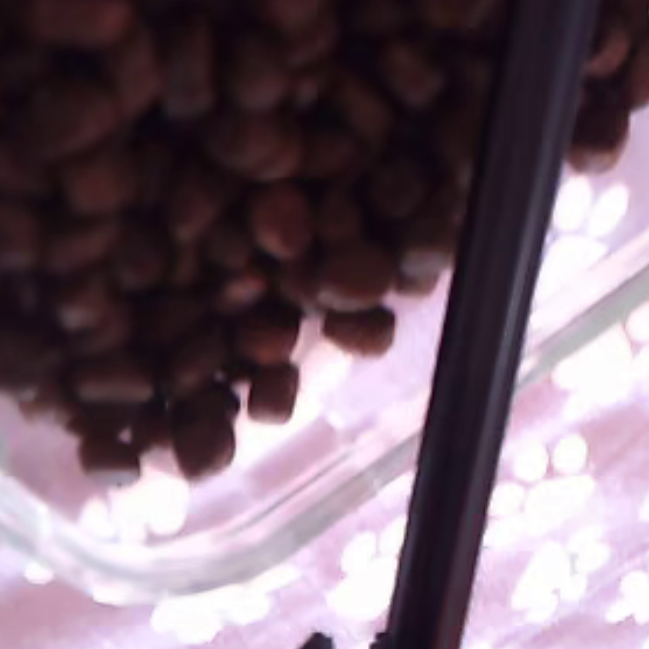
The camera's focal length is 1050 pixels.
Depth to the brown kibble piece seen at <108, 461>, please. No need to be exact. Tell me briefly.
It's about 13 cm away.

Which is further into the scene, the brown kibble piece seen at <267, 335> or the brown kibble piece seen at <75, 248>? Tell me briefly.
Farther: the brown kibble piece seen at <267, 335>

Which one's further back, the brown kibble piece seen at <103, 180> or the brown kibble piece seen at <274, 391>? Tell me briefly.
That would be the brown kibble piece seen at <274, 391>.

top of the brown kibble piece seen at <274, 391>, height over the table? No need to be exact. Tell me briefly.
Its top is 5 cm up.

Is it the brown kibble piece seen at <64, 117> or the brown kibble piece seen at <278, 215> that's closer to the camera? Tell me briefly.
The brown kibble piece seen at <64, 117>, I think.

